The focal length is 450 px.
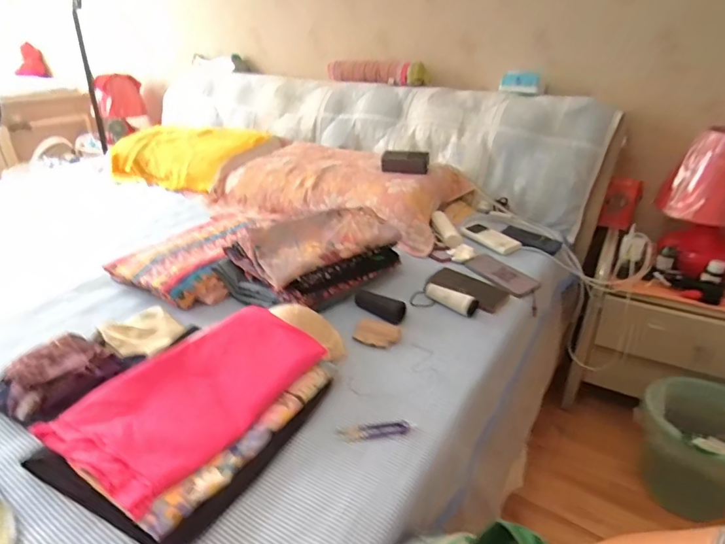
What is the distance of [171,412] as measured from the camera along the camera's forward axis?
573mm

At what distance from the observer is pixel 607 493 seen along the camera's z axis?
108.1 cm

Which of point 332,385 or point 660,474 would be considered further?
point 660,474

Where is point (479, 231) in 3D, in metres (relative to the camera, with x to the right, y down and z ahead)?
(0.302, -0.106, 1.154)

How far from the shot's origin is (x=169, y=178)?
4.827ft

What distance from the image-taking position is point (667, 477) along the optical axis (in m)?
1.019

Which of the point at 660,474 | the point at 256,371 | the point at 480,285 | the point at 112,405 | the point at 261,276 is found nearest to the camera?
the point at 112,405

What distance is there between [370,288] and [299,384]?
1.080ft

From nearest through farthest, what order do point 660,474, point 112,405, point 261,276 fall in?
point 112,405, point 261,276, point 660,474

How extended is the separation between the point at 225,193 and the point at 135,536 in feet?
3.449

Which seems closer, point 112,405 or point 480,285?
point 112,405

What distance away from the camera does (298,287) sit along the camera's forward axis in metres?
0.819

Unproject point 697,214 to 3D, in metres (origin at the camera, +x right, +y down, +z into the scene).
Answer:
(0.799, -0.136, 1.064)

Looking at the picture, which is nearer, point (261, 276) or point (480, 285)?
point (261, 276)

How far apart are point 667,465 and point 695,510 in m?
0.124

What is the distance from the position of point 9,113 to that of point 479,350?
2.437 m

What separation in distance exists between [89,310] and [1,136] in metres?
1.876

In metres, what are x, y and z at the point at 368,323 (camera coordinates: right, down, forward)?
(0.010, 0.093, 0.799)

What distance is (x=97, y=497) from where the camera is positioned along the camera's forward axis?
0.501m

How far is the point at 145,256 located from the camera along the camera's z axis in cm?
93.9

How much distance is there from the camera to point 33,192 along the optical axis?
1547mm

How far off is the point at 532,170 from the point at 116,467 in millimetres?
1162

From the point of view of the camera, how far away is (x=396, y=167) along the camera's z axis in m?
1.203
